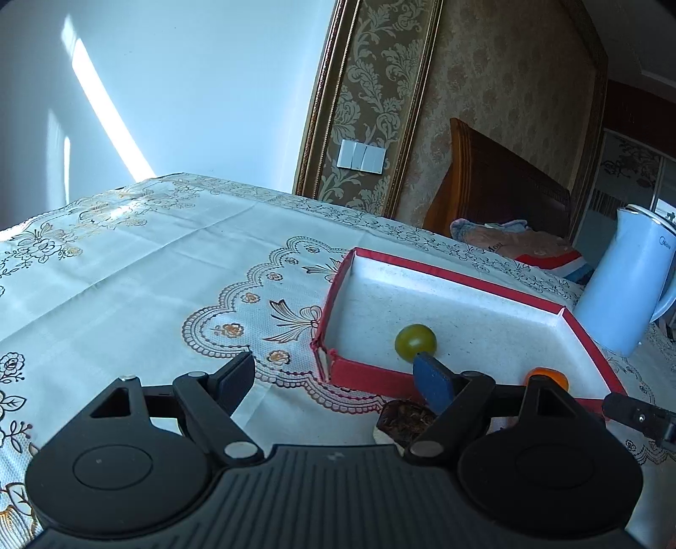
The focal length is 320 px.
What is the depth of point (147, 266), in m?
0.296
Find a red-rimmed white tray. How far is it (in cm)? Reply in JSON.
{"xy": [363, 373], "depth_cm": 20.2}
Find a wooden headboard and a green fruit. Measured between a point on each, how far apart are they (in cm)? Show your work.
Wooden headboard: at (495, 185), depth ≈ 131.9 cm
Green fruit: at (415, 341), depth ≈ 24.4 cm
Difference across the image ≈ 86.2 cm
Depth difference = 131.9 − 24.4 = 107.5 cm
Total distance = √(difference across the image² + depth difference²) = √(86.2² + 107.5²) = 137.8 cm
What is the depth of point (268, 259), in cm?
37.3
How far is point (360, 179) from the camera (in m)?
1.010
